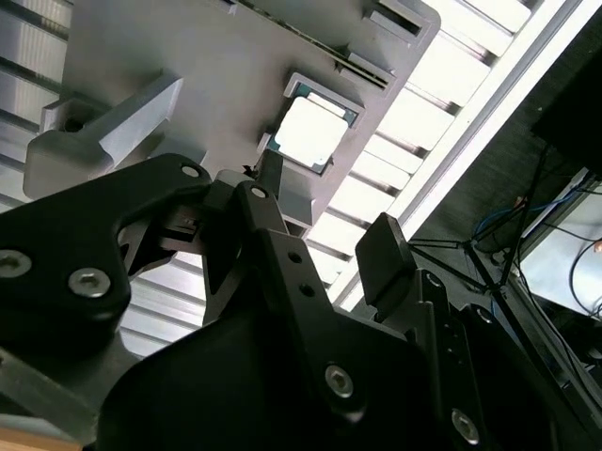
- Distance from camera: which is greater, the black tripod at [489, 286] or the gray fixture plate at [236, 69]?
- the black tripod
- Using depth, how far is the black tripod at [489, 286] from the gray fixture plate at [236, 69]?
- 101.2 centimetres
